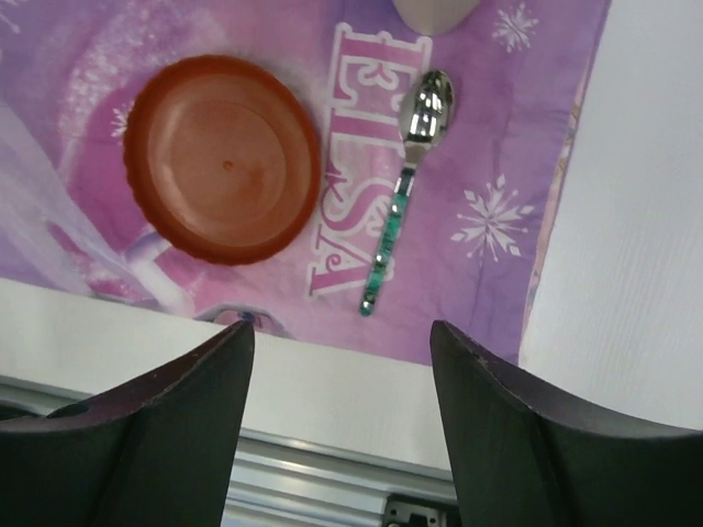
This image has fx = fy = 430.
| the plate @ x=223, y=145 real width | 0.172 meters |
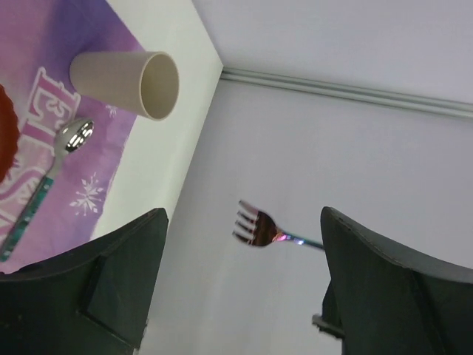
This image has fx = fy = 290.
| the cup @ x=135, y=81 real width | 0.069 meters |
